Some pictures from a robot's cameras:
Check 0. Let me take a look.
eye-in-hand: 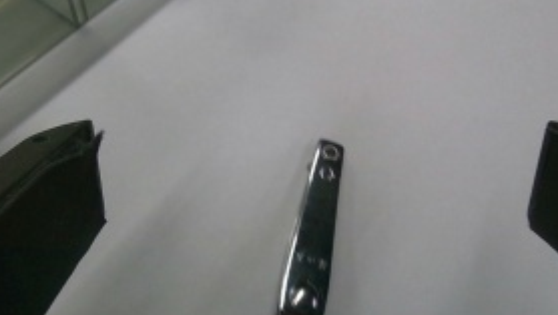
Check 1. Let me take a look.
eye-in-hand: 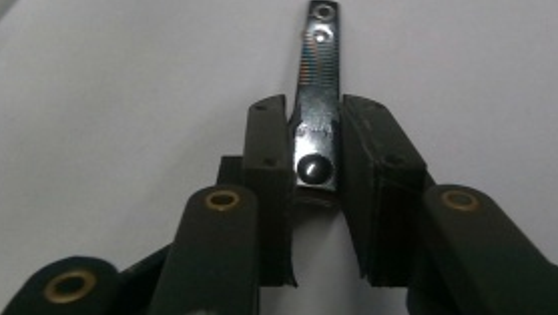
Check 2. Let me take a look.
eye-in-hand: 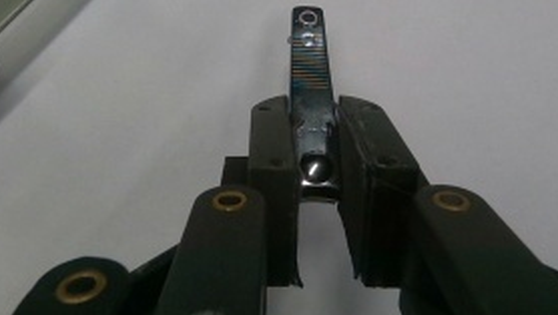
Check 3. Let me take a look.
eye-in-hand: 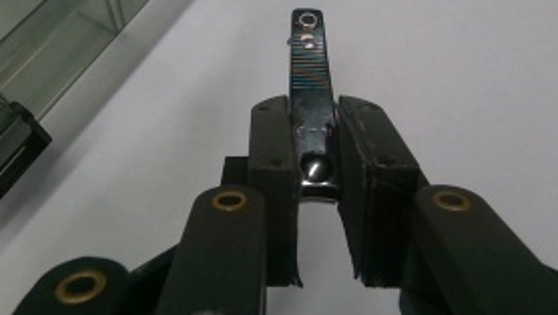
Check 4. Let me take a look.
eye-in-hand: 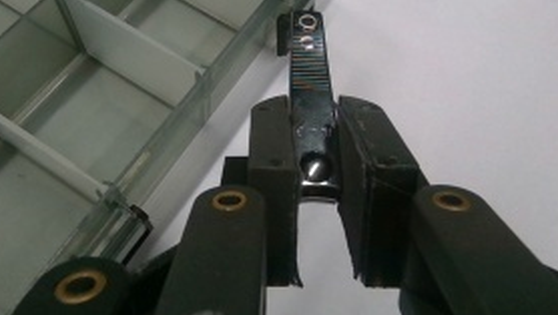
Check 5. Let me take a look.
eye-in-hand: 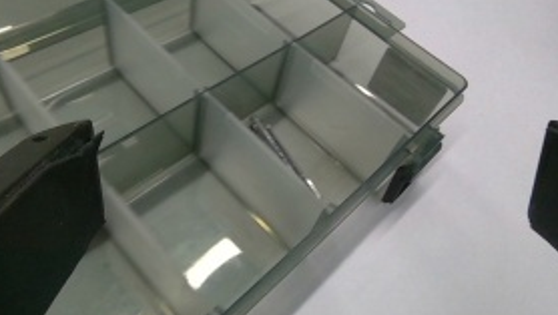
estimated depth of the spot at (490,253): 19 centimetres
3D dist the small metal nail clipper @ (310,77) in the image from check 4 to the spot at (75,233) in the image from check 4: 8 centimetres
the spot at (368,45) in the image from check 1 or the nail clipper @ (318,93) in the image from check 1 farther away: the spot at (368,45) in the image from check 1
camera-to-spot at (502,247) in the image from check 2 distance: 6 centimetres
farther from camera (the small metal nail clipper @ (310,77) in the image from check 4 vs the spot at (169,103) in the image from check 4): the spot at (169,103) in the image from check 4
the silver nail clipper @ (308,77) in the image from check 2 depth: 11 centimetres
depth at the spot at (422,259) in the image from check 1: 7 centimetres
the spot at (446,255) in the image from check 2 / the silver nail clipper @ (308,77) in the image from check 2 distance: 6 centimetres
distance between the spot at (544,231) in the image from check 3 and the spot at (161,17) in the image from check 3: 16 centimetres
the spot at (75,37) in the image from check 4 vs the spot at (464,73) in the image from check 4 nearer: the spot at (75,37) in the image from check 4
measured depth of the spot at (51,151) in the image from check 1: 11 centimetres
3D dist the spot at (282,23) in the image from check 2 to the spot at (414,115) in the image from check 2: 5 centimetres
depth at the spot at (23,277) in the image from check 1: 10 centimetres
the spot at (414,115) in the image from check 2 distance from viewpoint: 14 centimetres
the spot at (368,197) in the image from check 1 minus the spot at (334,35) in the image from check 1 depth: -3 centimetres
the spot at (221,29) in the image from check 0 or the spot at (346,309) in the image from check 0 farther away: the spot at (221,29) in the image from check 0
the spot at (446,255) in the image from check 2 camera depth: 6 centimetres
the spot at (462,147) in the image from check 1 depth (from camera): 12 centimetres
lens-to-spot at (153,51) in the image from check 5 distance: 17 centimetres
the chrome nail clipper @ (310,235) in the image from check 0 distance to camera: 12 centimetres
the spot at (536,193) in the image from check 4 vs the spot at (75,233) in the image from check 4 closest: the spot at (75,233) in the image from check 4
